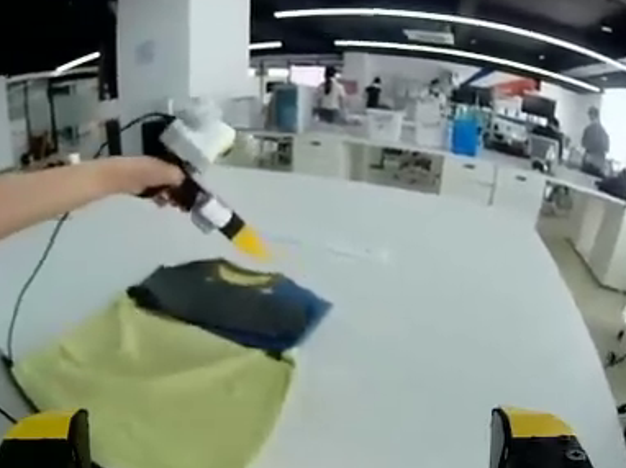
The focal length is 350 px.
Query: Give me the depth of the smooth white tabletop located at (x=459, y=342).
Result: 46.5cm
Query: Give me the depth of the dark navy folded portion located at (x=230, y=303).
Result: 53.1cm
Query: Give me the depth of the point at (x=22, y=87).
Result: 430.3cm
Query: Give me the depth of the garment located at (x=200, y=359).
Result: 40.9cm
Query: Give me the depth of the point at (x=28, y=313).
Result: 45.2cm
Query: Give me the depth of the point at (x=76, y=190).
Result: 30.3cm
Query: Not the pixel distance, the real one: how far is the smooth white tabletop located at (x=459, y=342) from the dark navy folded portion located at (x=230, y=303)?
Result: 36.0cm
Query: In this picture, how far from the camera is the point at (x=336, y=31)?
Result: 579.0cm
